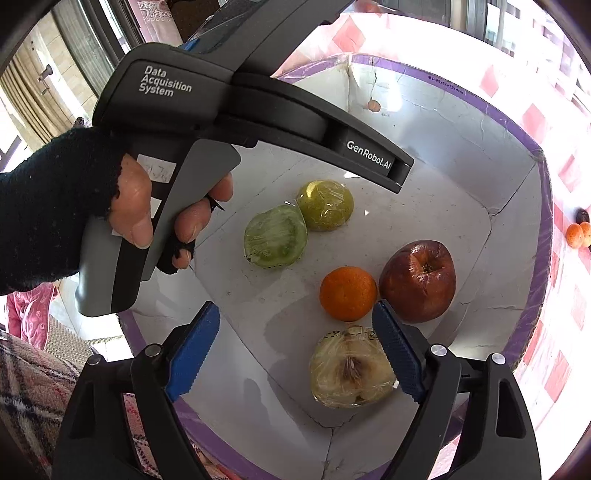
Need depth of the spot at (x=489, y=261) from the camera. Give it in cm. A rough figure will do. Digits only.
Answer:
15
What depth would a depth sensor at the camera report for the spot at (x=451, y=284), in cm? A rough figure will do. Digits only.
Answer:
13
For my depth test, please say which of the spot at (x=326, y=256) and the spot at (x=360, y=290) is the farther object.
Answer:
spot at (x=326, y=256)
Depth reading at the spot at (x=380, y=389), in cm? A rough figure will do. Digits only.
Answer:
12
